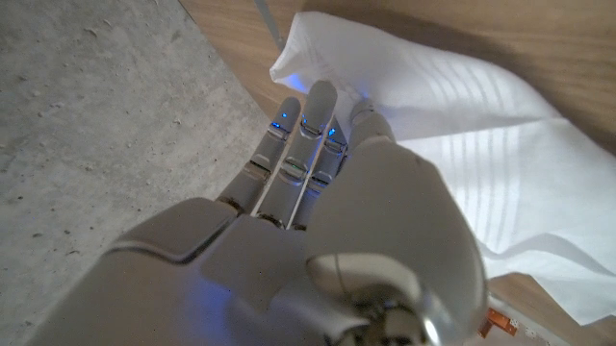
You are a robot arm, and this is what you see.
The spot at (533, 299) appears at a camera distance of 31 cm.
The distance from the camera to the spot at (206, 137) is 41 cm.
The spot at (518, 284) appears at a camera distance of 31 cm.
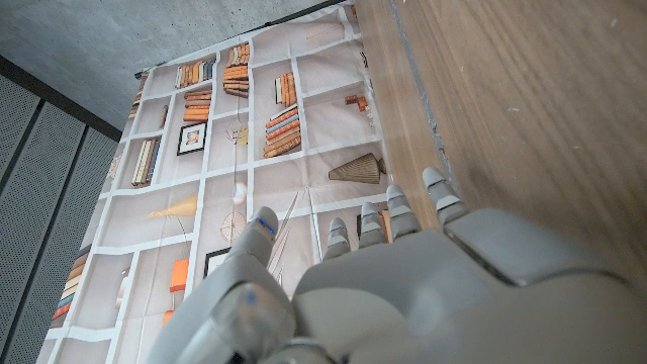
The spot at (447, 163) appears at a camera distance of 23 cm.
The distance from the camera to the spot at (113, 99) is 114 cm.
The spot at (404, 43) appears at a camera distance of 31 cm.
